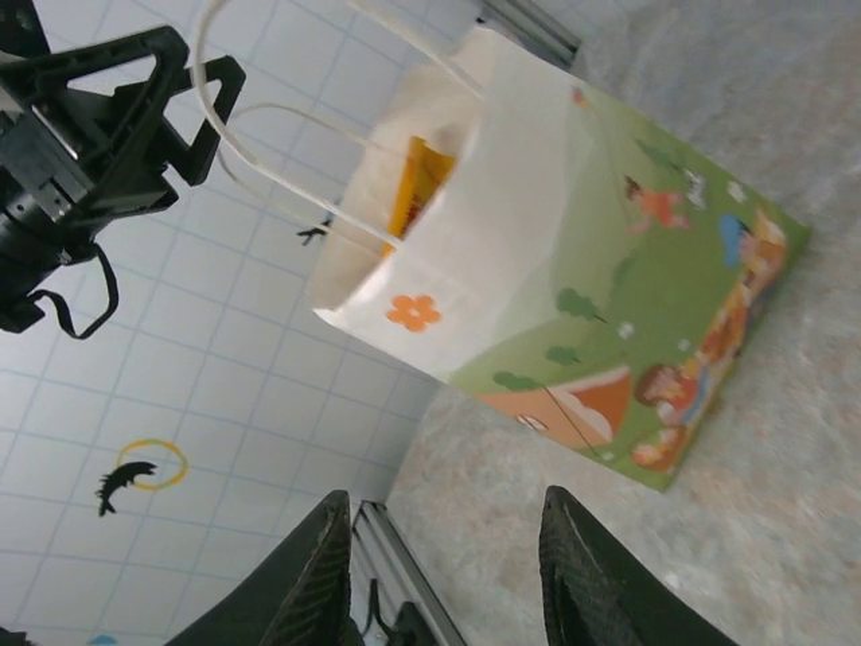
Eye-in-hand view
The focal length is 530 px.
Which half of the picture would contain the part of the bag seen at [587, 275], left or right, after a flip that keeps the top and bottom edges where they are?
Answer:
Left
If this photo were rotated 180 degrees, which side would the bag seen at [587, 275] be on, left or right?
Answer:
Left
